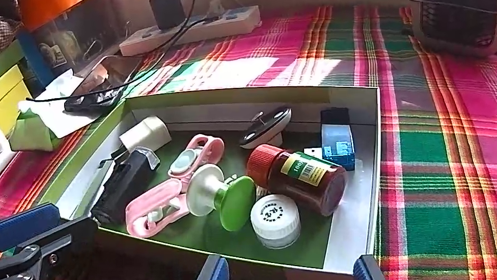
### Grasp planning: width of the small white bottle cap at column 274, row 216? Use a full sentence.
The small white bottle cap at column 274, row 216 measures 2.7 cm across.

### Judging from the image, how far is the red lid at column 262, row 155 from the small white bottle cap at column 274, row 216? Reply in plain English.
Straight-line distance, the red lid at column 262, row 155 to the small white bottle cap at column 274, row 216: 4.1 cm.

